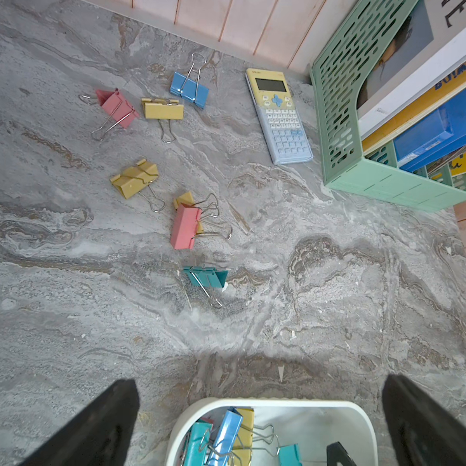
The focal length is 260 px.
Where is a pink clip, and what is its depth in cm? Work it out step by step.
Location: (187, 214)
Edges: (179, 249), (190, 206)
Span in pixels = √((190 - 179)² + (249 - 206)²) = 44 px
True span ≈ 5.1 cm
Depth = focal length · true span / span in pixels = 260 · 5.1 / 44 = 30.1 cm
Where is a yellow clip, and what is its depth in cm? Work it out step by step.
Location: (138, 175)
Edges: (118, 189), (154, 163)
Span in pixels = √((154 - 118)² + (189 - 163)²) = 44 px
True span ≈ 5.1 cm
Depth = focal length · true span / span in pixels = 260 · 5.1 / 44 = 30.1 cm
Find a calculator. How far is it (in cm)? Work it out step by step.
Location: (286, 138)
Edges: (263, 69), (294, 162)
Span in pixels = √((294 - 263)² + (162 - 69)²) = 98 px
True span ≈ 16.3 cm
Depth = focal length · true span / span in pixels = 260 · 16.3 / 98 = 43.2 cm
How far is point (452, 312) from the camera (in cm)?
54.8
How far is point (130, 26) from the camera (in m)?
0.376
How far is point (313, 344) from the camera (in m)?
0.380
